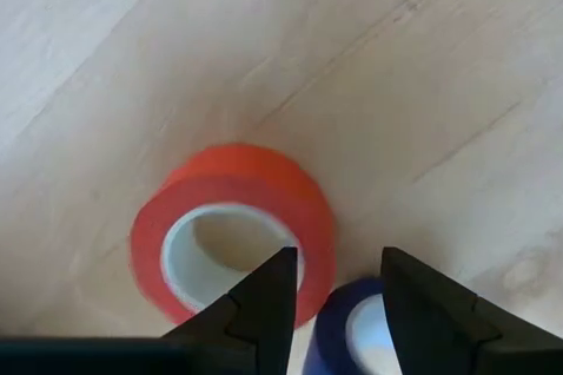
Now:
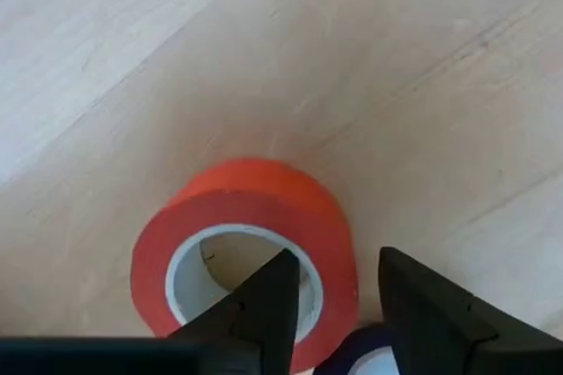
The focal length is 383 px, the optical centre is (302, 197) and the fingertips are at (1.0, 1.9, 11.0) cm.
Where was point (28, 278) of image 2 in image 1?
[21, 259]
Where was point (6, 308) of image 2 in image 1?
[4, 287]
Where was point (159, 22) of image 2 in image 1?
[107, 9]
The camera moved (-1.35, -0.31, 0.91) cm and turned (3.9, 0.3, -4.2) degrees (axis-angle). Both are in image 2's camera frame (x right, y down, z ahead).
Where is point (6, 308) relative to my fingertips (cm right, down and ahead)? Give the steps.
Match in image 1: (4, 287)
Lens distortion: small
Corrected for the turn = (4, 287) rotated by (-3.9, -0.3, 4.2) degrees = (-11, 293)
Shift in x = -11 - 6 = -17 px
Pixels from centre = -11 - 302 = -313 px
Depth = (focal length * move right - pixels from centre * move ahead) / shift = (383 * (-1.35) - (-313) * 0.91) / (-17) = (-517.05 - (-284.83)) / (-17) = -232.22 / (-17) = 13.7 cm
Right of the camera ~ -10.8 cm
Down from the camera ~ 4.0 cm
From the fingertips = (right, down, depth) - fingertips = (-10.8, 4.0, 13.7) - (1.0, 1.9, 11.0) = (-11.8, 2.1, 2.7) cm
Between the fingers? no
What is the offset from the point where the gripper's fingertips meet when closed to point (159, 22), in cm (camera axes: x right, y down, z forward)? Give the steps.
Match in image 1: (107, 9)
Lens distortion: small
Corrected for the turn = (107, 9) rotated by (-3.9, -0.3, 4.2) degrees = (124, 27)
Shift in x = 124 - 159 = -35 px
Pixels from centre = 124 - 302 = -178 px
Depth = (focal length * move right - pixels from centre * move ahead) / shift = (383 * (-1.35) - (-178) * 0.91) / (-35) = (-517.05 - (-161.98)) / (-35) = -355.07 / (-35) = 10.1 cm
Right of the camera = (x - centre x) * depth / focal length = (159 - 302) * 10.1 / 383 = -3.8 cm
Down from the camera = (y - centre y) * depth / focal length = (22 - 197) * 10.1 / 383 = -4.6 cm
From the fingertips = (right, down, depth) - fingertips = (-3.8, -4.6, 10.1) - (1.0, 1.9, 11.0) = (-4.8, -6.5, -0.9) cm
Between the fingers? no
